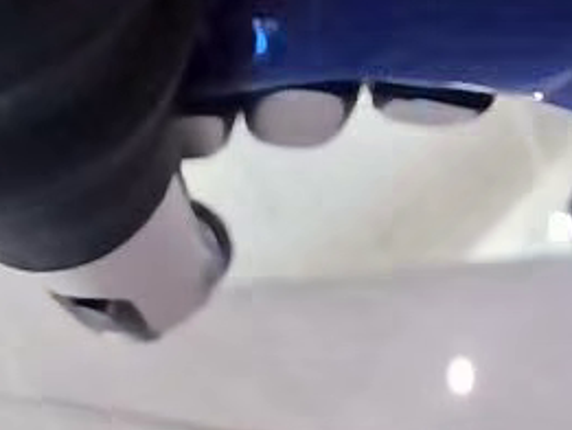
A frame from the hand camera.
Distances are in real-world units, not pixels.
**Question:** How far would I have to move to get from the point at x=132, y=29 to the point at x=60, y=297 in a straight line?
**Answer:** 1.9 in

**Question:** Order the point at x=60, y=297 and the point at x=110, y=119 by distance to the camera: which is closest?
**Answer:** The point at x=110, y=119

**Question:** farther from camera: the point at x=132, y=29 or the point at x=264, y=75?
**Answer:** The point at x=264, y=75

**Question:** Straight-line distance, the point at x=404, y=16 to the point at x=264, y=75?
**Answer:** 0.8 in

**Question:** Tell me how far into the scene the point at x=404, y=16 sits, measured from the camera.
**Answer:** 3.4 in

